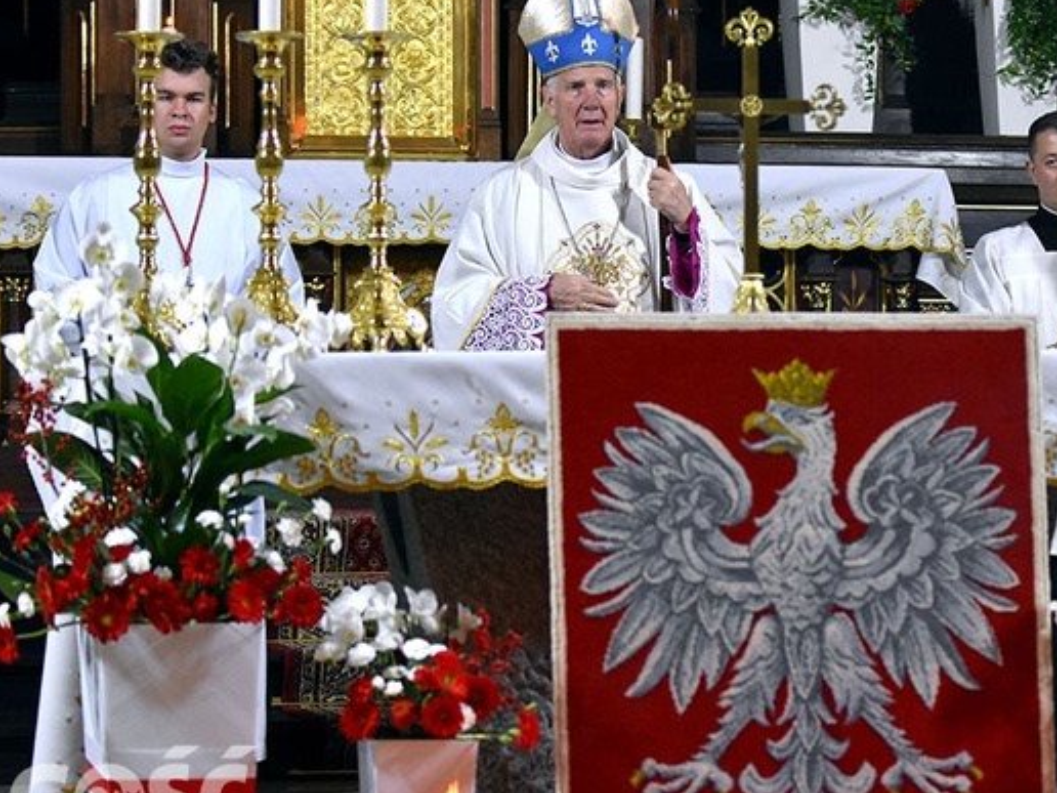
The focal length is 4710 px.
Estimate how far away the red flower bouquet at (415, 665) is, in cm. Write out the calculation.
Endpoints: (316, 648), (519, 648)
Physical size ≈ 34.1 cm
Apparent size = 519 - 316 = 203 px
Depth = focal length * physical size / apparent size = 4710 * 34.1 / 203 = 791.2 cm
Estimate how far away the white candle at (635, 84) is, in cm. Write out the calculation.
Endpoints: (636, 38), (634, 121)
Physical size ≈ 18.4 cm
Apparent size = sqrt((636 - 634)^2 + (121 - 38)^2) = 83 px
Depth = focal length * physical size / apparent size = 4710 * 18.4 / 83 = 1044.1 cm
